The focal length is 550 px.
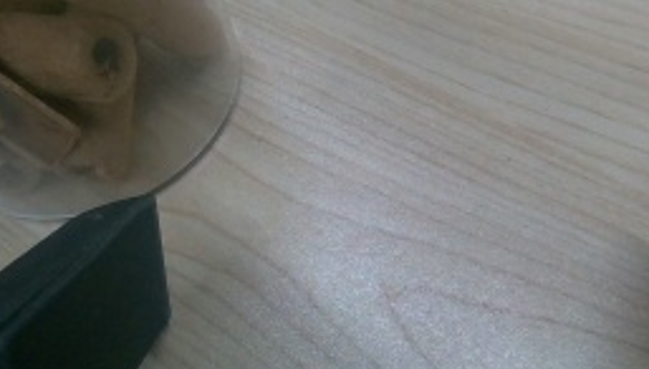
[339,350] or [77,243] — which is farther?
[339,350]

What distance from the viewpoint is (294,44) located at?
4.98 inches

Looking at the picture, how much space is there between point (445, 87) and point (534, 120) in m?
0.020

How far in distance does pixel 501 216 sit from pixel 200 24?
67 mm

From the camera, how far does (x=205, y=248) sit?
106mm

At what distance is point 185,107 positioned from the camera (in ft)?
0.354

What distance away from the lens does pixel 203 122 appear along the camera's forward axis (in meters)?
0.113

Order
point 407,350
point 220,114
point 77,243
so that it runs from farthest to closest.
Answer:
point 220,114 → point 407,350 → point 77,243

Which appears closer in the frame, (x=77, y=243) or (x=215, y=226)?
(x=77, y=243)

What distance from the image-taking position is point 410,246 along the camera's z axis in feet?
0.336

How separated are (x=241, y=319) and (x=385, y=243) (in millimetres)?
29

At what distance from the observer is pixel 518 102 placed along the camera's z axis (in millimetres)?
114

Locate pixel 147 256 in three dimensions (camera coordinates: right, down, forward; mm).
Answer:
(-25, 10, 81)

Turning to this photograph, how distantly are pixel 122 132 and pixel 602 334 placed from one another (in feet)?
0.300

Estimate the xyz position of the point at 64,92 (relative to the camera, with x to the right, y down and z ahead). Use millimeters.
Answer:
(-41, -15, 90)

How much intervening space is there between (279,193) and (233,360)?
32mm

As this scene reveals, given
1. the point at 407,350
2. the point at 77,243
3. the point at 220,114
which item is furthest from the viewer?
the point at 220,114

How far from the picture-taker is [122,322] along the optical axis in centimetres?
7.5

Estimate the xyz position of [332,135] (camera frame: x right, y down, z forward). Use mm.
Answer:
(2, -10, 115)

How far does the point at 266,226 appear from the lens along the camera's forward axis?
10.7 centimetres

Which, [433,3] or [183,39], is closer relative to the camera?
[183,39]

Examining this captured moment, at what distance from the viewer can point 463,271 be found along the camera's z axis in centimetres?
9.9
